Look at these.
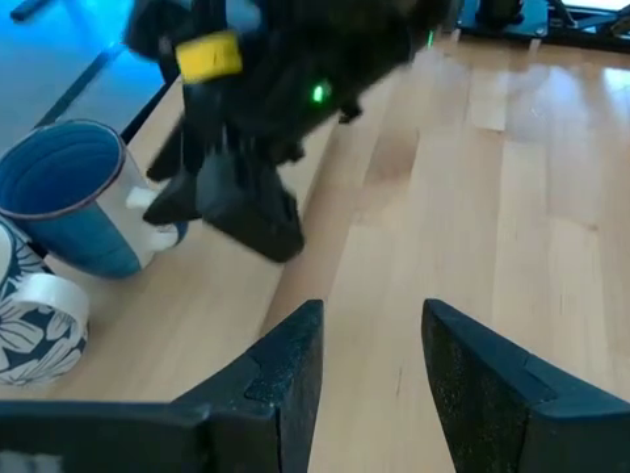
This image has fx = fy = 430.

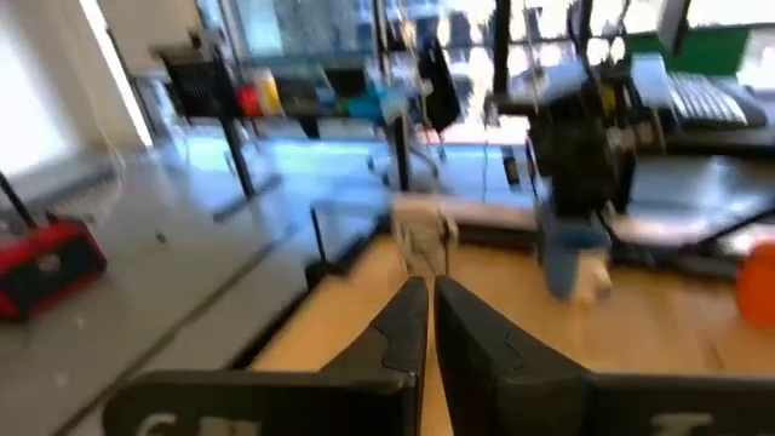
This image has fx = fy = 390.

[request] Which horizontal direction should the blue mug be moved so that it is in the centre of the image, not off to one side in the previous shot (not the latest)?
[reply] Right
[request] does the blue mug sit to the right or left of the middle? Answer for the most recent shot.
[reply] Right
